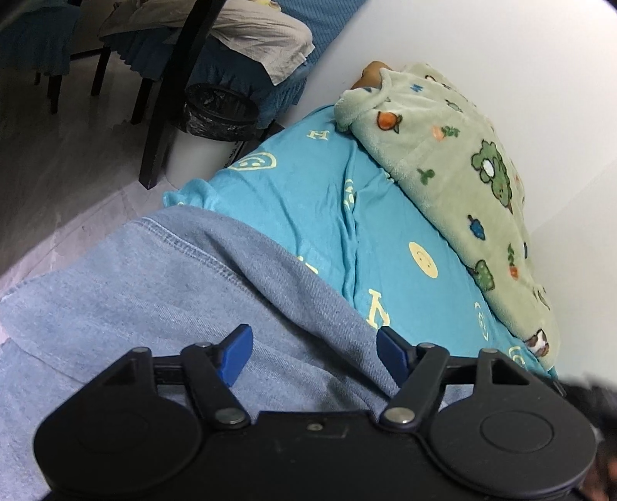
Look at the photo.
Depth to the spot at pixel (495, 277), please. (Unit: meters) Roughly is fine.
Its depth is about 0.54m.

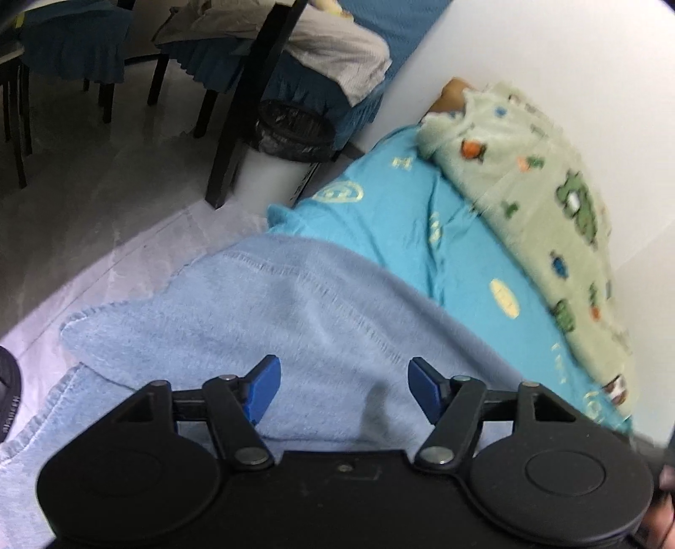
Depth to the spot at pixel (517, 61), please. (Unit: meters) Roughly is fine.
Its depth is about 0.75m.

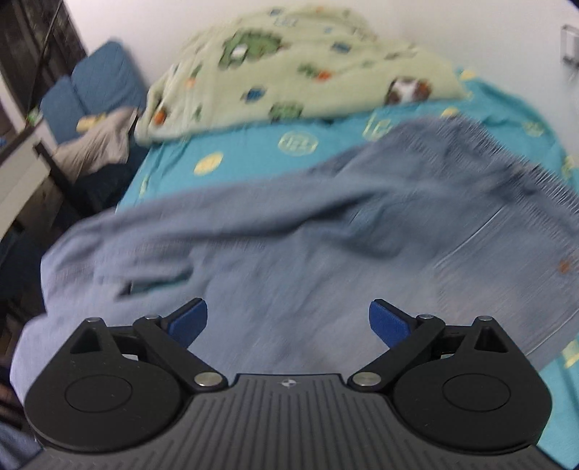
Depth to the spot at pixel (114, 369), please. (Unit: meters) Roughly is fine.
Its depth is about 0.05m.

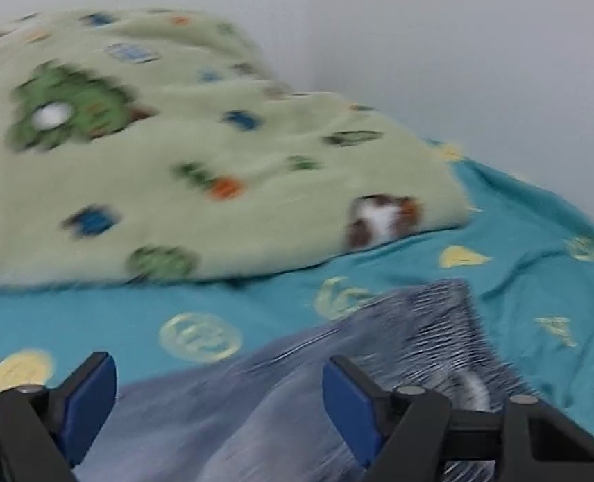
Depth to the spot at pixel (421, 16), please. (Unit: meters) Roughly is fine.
Its depth is about 0.89m.

